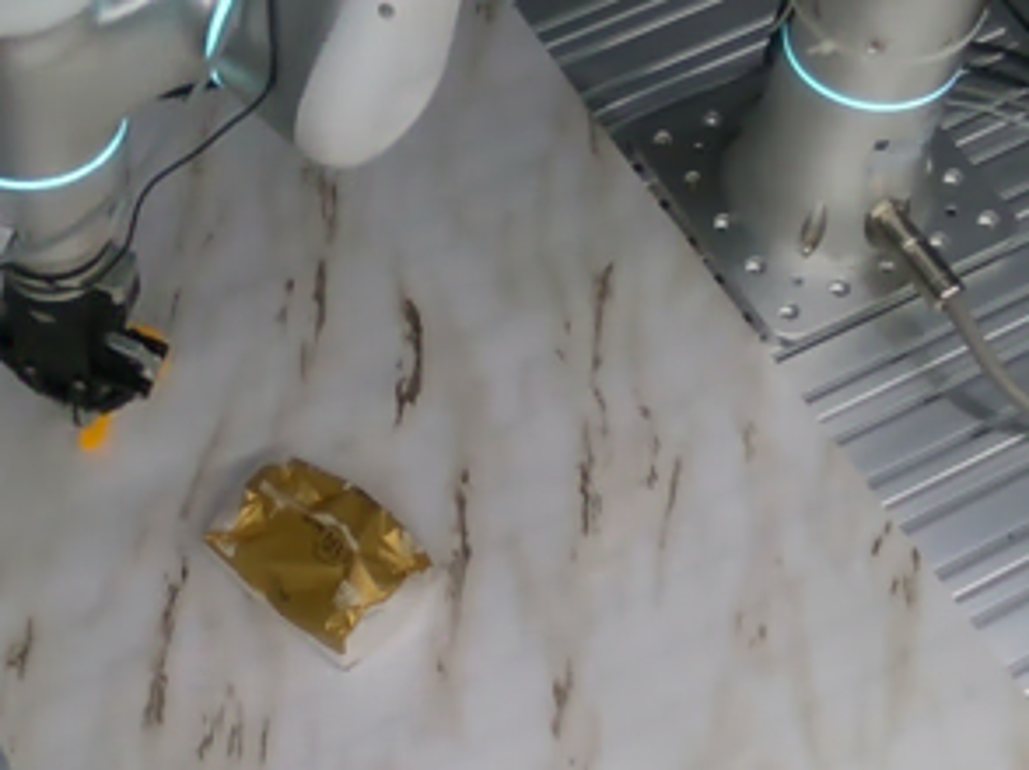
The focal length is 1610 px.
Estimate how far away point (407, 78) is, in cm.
78.2
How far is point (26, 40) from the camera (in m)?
0.721
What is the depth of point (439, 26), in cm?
77.4
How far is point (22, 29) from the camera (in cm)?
71.4
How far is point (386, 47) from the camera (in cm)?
75.4
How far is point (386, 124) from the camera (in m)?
0.798
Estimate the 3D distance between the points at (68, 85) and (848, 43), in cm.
53.2
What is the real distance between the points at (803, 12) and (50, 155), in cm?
53.0
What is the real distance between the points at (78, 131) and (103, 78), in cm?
3.3
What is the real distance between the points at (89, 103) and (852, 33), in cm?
51.3
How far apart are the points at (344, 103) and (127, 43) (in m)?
0.106
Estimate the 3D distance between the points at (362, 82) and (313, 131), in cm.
3.7
